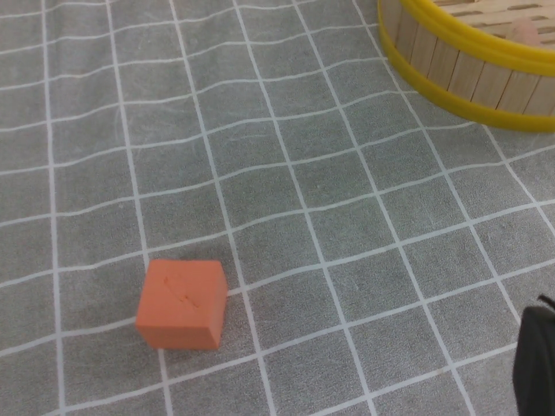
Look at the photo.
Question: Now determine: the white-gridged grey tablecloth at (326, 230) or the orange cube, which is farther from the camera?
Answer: the white-gridged grey tablecloth

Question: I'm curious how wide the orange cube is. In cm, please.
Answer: 4.3cm

